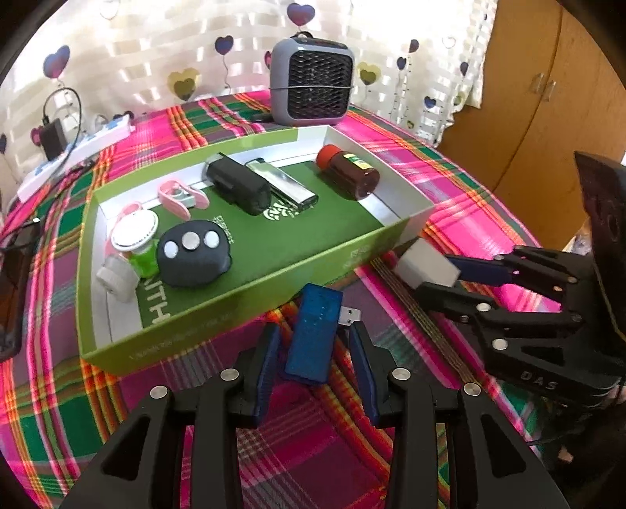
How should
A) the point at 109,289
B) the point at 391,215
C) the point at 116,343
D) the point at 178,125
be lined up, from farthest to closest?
the point at 178,125
the point at 391,215
the point at 109,289
the point at 116,343

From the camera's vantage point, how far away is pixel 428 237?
0.624 ft

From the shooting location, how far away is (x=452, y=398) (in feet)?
0.210

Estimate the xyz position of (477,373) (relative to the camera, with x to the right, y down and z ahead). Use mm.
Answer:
(111, 72, 123)

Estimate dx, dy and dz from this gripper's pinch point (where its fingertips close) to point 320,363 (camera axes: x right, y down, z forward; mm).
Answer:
(4, 11, -23)

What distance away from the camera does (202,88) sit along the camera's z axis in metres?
0.353

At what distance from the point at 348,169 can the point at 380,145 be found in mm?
152

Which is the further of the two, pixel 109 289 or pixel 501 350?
pixel 109 289

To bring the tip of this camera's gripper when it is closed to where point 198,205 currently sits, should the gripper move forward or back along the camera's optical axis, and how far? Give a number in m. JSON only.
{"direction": "forward", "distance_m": 0.039}

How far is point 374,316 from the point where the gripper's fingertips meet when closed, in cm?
4.0

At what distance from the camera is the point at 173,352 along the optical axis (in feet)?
0.348

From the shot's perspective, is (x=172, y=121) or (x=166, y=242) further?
(x=172, y=121)

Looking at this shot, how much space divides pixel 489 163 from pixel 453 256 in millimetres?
908

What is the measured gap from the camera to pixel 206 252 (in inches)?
5.13

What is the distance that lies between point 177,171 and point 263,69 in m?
0.411

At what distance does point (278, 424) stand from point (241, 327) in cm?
5.6

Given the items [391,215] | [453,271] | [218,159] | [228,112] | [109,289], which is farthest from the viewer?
[228,112]

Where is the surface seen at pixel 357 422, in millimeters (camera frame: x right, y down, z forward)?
(23, 79, 103)

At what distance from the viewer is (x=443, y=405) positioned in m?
0.062

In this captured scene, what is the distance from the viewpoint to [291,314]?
13.5 cm

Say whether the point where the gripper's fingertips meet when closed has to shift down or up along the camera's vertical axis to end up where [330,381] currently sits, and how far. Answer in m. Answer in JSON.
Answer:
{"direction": "down", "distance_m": 0.025}

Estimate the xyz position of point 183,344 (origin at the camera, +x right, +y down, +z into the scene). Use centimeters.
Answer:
(-6.6, 4.0, 10.6)

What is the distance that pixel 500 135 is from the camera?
602 mm

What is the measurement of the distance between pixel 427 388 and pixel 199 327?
0.326 feet

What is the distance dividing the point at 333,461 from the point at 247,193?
6.69 inches

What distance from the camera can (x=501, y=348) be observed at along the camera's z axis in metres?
0.078

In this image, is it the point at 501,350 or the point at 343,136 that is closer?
the point at 501,350
